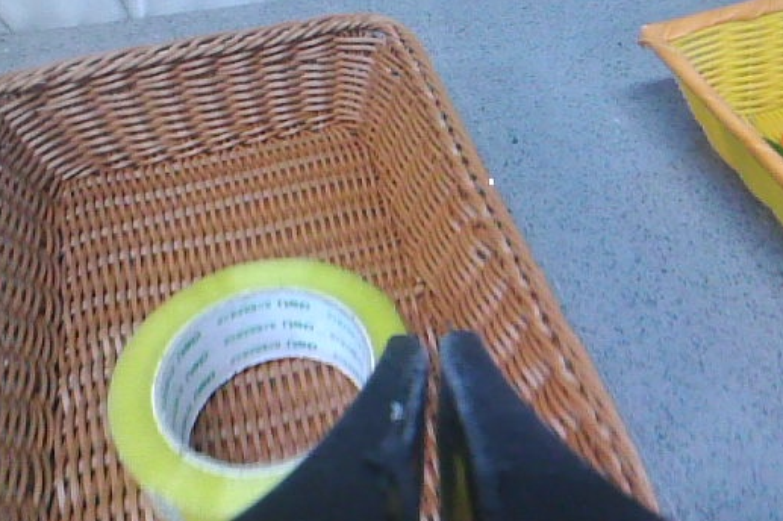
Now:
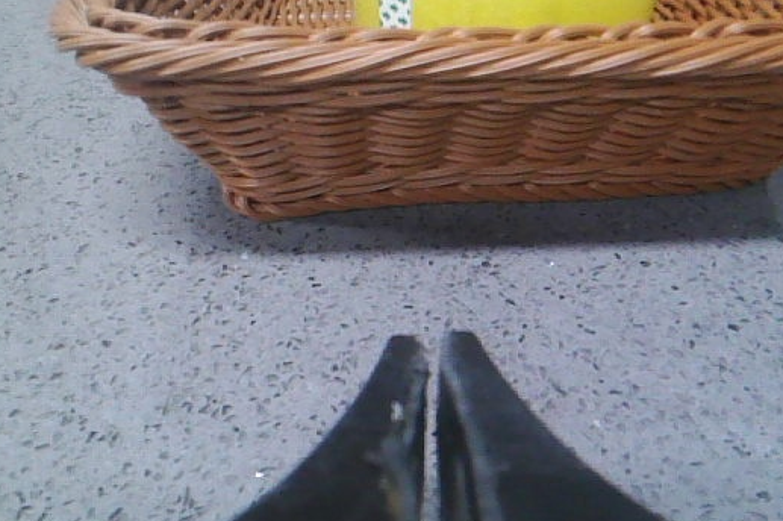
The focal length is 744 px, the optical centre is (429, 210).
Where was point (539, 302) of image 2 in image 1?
out of view
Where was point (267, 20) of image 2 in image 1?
[47, 405]
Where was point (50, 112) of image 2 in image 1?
out of view
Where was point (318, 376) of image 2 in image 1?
out of view
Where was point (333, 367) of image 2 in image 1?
out of view
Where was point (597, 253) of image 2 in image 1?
out of view
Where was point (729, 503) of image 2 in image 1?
out of view
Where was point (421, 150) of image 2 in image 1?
out of view
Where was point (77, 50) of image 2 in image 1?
out of view
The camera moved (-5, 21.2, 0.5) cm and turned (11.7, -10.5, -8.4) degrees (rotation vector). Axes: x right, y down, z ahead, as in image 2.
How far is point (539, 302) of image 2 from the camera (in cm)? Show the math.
In image 1: out of view, so can't triangulate
Estimated depth ≈ 19.9 cm
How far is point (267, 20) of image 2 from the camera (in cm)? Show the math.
In image 1: (47, 405)
Lens distortion: small
Without the rotation = (47, 405) rotated by (-11.7, 10.5, 8.4) degrees = (153, 506)
Disparity in y = 506 - 20 = 486 px
Pixels from centre = 506 - 210 = 296 px
Depth = (focal length * move down - pixels from centre * move ahead) / disparity = (744 * 21.2 - 296 * 0.5) / 486 = (15772.8 - 148) / 486 = 15624.8 / 486 = 32.1 cm
